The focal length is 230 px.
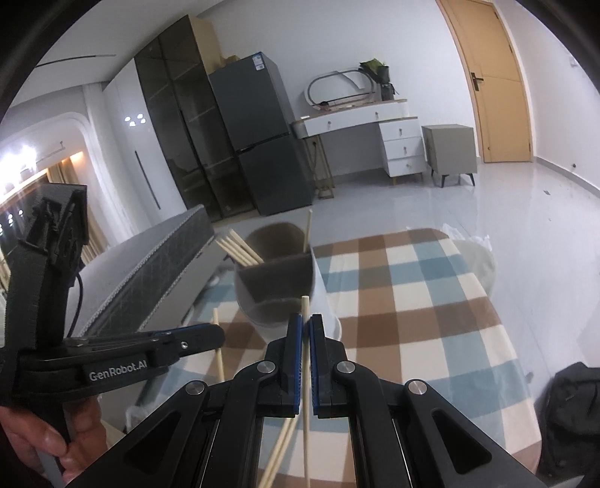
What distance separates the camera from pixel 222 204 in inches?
83.83

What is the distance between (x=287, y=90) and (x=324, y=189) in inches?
42.37

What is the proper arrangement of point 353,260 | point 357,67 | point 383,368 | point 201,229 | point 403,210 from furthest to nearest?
point 357,67, point 403,210, point 201,229, point 353,260, point 383,368

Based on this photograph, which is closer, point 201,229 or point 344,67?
point 201,229

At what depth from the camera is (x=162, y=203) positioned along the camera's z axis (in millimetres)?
2178

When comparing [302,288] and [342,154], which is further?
[342,154]

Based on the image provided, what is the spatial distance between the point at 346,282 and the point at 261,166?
1620 mm

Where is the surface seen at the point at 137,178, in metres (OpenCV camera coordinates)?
(-1.935, -0.952, 2.014)

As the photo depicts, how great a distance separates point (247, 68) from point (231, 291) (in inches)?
69.31

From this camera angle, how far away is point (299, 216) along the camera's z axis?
1.811 m

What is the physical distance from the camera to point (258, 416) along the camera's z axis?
0.066 meters

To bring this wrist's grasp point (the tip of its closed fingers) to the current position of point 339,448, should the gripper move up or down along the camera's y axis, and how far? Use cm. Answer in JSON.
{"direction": "down", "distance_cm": 17.9}

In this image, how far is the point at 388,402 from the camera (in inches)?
2.47

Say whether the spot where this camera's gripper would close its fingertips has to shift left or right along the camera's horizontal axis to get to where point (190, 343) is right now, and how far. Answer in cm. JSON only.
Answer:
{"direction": "left", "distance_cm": 7.9}

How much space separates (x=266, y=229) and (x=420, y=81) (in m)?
2.362

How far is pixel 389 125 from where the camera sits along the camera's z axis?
1507 millimetres

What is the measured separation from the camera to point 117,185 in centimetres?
188.9

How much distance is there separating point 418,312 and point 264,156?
5.733 ft

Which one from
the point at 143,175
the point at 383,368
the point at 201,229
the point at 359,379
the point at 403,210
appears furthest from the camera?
the point at 143,175

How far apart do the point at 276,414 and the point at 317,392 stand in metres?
0.017

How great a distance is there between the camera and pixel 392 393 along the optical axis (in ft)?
0.217

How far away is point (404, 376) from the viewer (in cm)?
25.2

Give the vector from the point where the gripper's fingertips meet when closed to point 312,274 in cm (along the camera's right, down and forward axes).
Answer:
(0.7, -2.0, 13.5)

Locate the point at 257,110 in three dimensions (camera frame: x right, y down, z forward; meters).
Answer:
(-0.380, -1.171, 1.492)

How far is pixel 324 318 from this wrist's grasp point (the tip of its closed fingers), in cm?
16.7

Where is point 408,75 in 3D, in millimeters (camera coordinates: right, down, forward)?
(970, -1761, 1500)

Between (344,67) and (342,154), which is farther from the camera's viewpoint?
(342,154)
